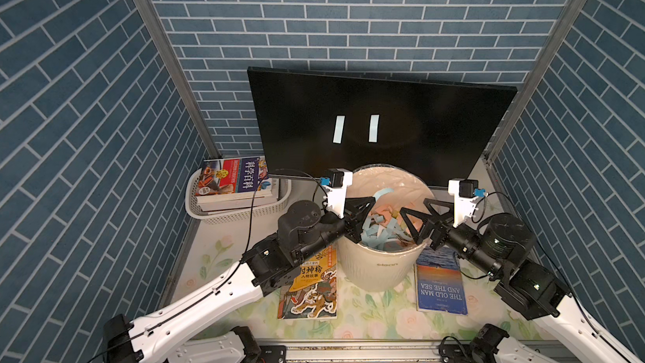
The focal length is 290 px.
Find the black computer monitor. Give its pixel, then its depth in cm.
(343, 121), 73.4 cm
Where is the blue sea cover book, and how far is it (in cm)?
(439, 287), 86.4 cm
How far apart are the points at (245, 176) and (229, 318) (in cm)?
44.8
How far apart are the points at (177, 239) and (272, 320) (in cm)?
44.1
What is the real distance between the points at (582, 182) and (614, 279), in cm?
25.5
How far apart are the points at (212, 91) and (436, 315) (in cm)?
103.8
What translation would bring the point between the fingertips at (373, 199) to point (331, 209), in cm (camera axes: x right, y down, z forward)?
-9.2, 1.7, -4.4
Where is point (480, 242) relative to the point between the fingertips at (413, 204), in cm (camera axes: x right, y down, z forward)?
9.0, 5.7, -12.1
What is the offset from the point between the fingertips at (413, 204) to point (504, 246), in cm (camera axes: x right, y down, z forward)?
10.2, 5.3, -17.6
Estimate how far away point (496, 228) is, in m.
0.469
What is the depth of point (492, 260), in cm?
51.2
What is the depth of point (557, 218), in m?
0.896
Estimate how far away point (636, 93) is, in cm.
65.4
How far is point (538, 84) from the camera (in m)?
0.981
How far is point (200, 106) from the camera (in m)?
1.076
